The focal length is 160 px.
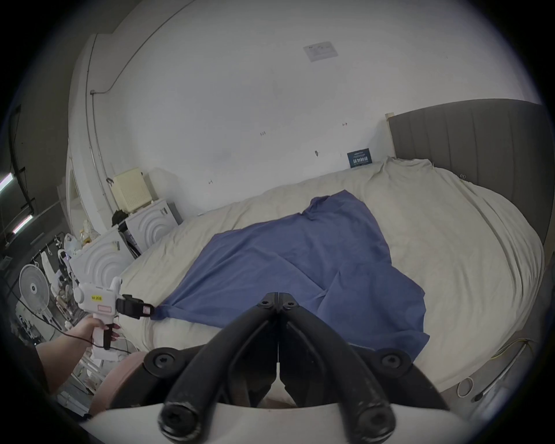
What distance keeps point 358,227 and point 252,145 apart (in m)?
1.098

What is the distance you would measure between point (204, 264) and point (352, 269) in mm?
467

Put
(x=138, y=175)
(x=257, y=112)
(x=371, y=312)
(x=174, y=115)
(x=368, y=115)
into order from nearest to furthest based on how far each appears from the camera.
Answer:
(x=371, y=312)
(x=368, y=115)
(x=257, y=112)
(x=174, y=115)
(x=138, y=175)

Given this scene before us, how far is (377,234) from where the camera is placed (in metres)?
0.338

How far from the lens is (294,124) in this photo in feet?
3.507

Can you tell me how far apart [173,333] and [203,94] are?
1632mm

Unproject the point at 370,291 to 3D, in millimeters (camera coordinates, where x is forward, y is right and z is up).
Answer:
(228, 154, -114)

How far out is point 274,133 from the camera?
1128 millimetres

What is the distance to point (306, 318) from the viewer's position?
7.5 cm

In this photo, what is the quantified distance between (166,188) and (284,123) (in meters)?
1.460

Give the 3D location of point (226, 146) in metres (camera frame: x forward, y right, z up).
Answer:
(1.246, -0.428, 0.637)

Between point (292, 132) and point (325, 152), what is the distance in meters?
0.285

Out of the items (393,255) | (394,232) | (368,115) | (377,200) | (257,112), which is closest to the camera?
(393,255)

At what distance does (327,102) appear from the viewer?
0.938 m

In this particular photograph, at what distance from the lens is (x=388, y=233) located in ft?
1.118

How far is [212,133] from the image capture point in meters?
1.215

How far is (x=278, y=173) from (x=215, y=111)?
771mm

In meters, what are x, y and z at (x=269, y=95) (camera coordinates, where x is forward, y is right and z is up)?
(0.995, -0.057, 0.946)

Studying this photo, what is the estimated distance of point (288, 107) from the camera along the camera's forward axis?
3.324ft

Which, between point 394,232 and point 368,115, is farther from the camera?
point 368,115

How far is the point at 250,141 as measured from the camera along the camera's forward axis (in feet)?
3.905

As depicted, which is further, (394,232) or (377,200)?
(377,200)
